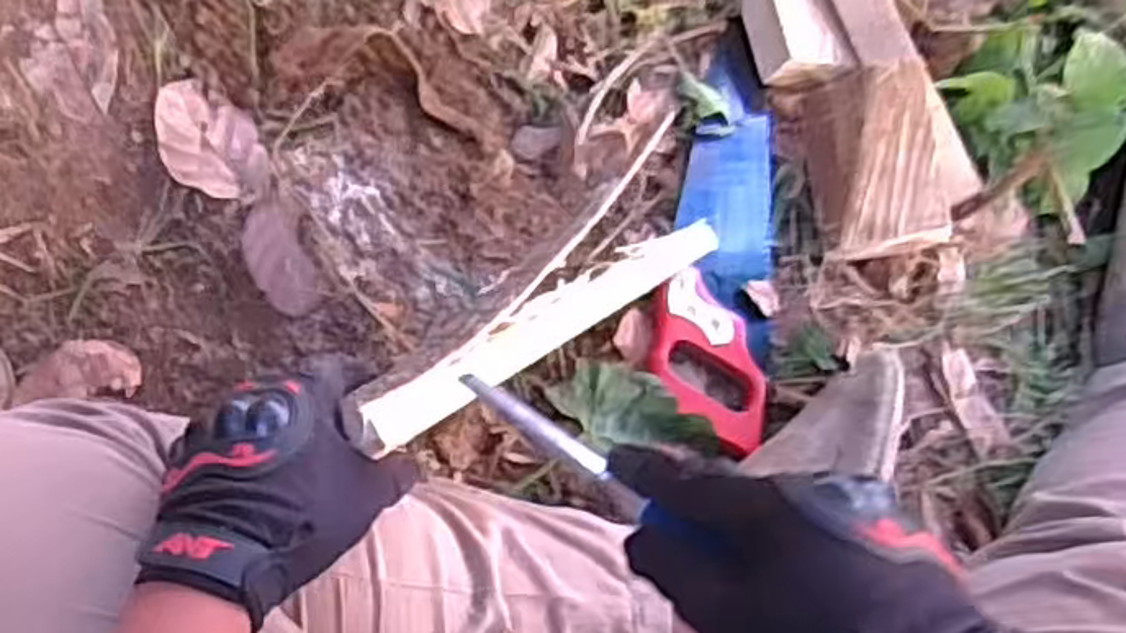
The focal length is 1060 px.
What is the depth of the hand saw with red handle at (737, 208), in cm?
81.7
